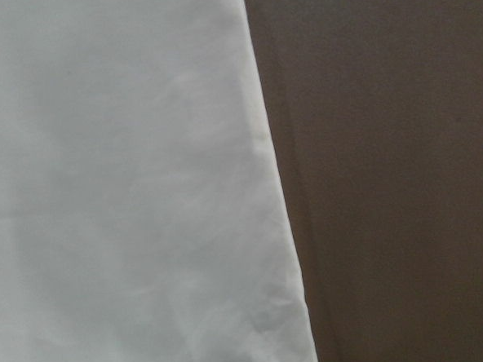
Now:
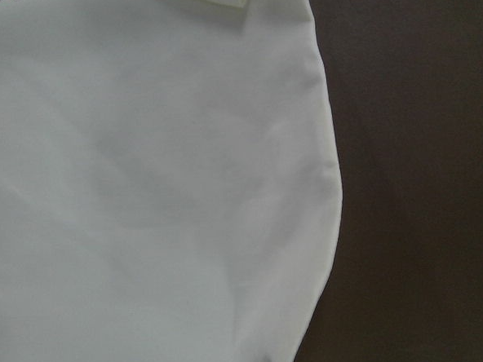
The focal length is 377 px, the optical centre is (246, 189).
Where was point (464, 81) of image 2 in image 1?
[424, 25]
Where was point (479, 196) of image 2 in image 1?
[441, 173]
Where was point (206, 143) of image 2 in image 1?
[84, 101]
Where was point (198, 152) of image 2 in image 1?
[74, 112]
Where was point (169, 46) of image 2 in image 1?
out of view
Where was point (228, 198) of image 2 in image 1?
[114, 177]
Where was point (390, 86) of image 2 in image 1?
[330, 29]
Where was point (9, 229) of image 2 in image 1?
out of view
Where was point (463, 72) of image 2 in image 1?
[423, 13]
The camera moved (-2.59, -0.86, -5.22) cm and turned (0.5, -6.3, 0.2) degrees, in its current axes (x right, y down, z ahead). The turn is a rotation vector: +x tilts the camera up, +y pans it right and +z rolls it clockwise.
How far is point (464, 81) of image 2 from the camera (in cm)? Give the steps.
Same point in image 1: (424, 25)
Lens distortion: small
With the camera's turn undone = (424, 25) rotated by (-0.5, 6.3, -0.2) degrees = (476, 18)
Parallax in y = 18 − 81 = -63 px
Pixels from centre = 18 − 189 = -171 px
Depth = (focal length × move down − pixels from centre × move ahead) / parallax = (377 × (-0.86) − (-171) × (-5.22)) / (-63) = (-324.22 − 892.62) / (-63) = -1216.84 / (-63) = 19.3 cm
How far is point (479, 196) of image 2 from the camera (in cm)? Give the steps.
Same point in image 1: (441, 173)
Lens distortion: small
With the camera's turn undone = (441, 173) rotated by (-0.5, 6.3, -0.2) degrees = (497, 175)
Parallax in y = 175 − 196 = -21 px
Pixels from centre = 175 − 189 = -14 px
Depth = (focal length × move down − pixels from centre × move ahead) / parallax = (377 × (-0.86) − (-14) × (-5.22)) / (-21) = (-324.22 − 73.08) / (-21) = -397.3 / (-21) = 18.9 cm
